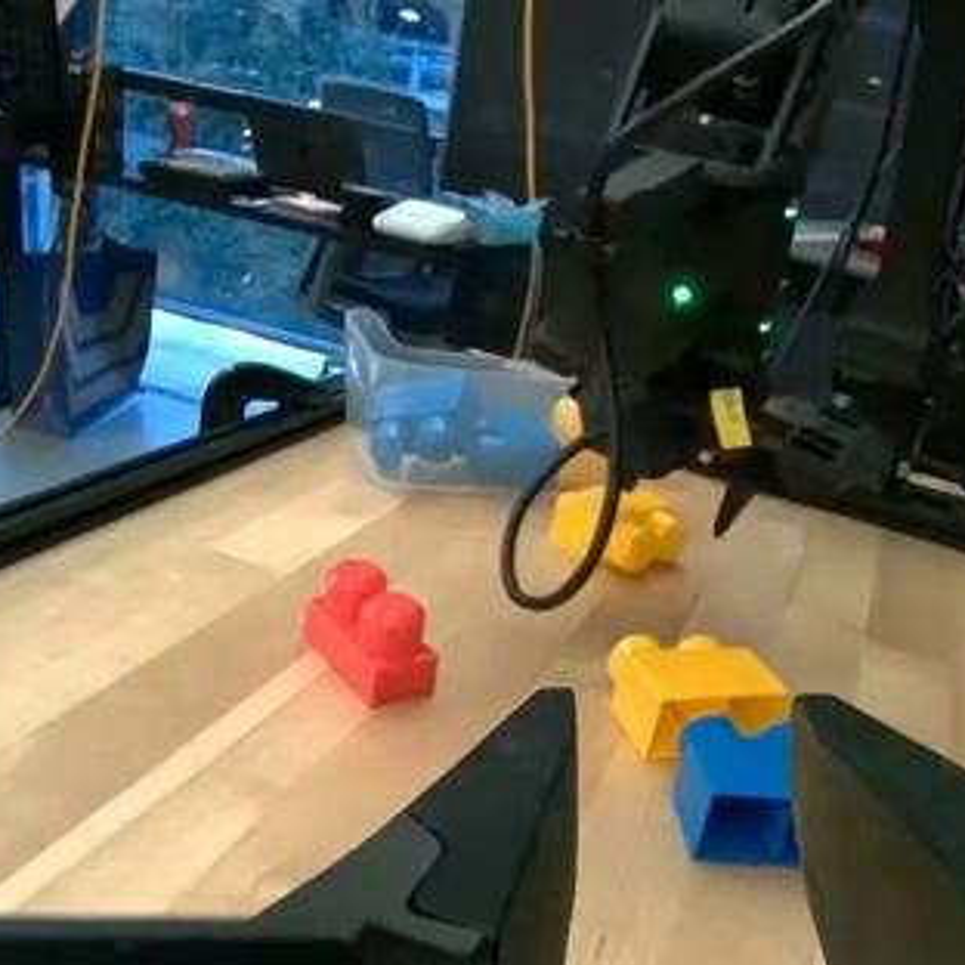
What would a ruler say the red block seen at (363, 620) is, lengthwise?
1) 3.4 cm 2) 25.3 cm 3) 6.7 cm 4) 13.0 cm
3

How much distance lies between the blue brick seen at (734, 774) and the yellow block seen at (694, 681), point to point?
1) 3.4 cm 2) 6.1 cm 3) 11.1 cm
2

What would you say the width of the red block seen at (363, 620) is?
1) 4.5 cm 2) 1.6 cm 3) 2.7 cm
1

